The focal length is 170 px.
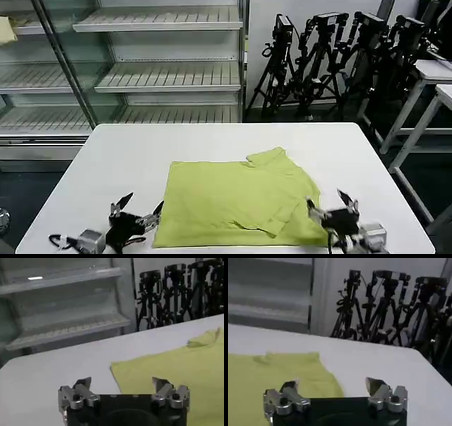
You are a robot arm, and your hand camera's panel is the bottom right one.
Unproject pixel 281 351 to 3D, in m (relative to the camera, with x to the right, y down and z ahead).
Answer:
(-0.181, 0.029, 0.514)

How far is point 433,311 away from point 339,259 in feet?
2.883

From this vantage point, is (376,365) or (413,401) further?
(376,365)

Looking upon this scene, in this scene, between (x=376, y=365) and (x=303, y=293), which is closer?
(x=376, y=365)

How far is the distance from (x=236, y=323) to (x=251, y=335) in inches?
43.05

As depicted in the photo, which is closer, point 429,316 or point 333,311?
point 429,316

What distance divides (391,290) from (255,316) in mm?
934

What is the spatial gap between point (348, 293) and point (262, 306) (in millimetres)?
645

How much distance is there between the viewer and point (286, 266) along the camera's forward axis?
1352 mm

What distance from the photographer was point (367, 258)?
58.83 inches

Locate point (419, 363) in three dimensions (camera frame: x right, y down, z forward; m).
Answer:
(0.263, 0.072, 0.573)

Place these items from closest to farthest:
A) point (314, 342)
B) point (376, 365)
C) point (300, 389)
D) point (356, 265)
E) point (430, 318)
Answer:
point (300, 389)
point (376, 365)
point (314, 342)
point (430, 318)
point (356, 265)

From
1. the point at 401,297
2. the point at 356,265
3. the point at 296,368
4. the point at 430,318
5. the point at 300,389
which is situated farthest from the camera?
the point at 356,265

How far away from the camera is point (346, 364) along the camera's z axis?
496 millimetres

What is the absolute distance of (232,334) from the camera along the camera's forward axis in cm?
57.2

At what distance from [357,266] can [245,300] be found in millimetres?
994

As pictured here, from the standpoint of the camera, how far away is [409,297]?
58.68 inches

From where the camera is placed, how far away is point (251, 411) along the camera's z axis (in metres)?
0.283

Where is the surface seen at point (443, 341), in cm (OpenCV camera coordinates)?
(74.6, -0.1, 126.6)

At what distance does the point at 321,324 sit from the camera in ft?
5.353

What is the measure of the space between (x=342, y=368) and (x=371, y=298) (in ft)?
2.730

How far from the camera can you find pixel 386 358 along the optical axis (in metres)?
0.573

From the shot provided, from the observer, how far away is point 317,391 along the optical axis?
0.358 metres
